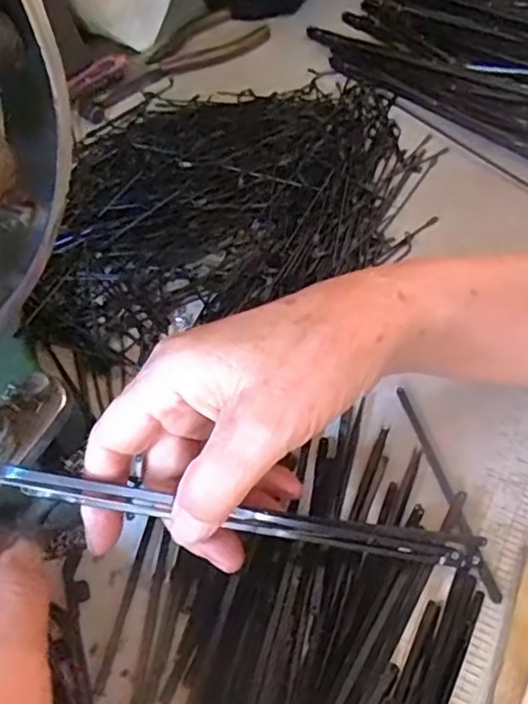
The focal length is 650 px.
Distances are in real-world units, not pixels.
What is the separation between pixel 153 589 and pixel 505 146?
32.9 centimetres

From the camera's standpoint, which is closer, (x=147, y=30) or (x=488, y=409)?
(x=488, y=409)

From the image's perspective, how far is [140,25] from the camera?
504mm

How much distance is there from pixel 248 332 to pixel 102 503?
0.082 m

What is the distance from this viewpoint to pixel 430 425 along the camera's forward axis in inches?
11.50

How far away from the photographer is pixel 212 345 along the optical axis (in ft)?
0.737

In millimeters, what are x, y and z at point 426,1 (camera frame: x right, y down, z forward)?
(125, -270, 503)

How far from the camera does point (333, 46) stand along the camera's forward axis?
0.498 metres

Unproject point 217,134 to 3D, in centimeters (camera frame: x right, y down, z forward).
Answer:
(-2.9, -13.9, 41.5)

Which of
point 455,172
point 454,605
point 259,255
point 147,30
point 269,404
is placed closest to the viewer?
point 269,404

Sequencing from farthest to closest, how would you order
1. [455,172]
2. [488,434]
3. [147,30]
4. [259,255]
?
[147,30]
[455,172]
[259,255]
[488,434]

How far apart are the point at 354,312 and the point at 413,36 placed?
1.177 ft

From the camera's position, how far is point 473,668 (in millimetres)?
233

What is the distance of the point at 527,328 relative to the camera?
0.248 metres

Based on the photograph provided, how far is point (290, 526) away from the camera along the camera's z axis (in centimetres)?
24.2

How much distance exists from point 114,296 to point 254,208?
9.7cm

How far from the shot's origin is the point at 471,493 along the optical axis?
0.272m

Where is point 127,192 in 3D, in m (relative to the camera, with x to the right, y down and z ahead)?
(-0.081, -0.094, 0.384)

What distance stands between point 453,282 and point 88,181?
0.249 meters

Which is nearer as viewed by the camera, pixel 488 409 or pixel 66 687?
pixel 66 687

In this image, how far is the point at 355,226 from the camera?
37.0 cm

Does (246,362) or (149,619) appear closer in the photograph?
(246,362)

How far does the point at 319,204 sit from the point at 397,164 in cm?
6.7
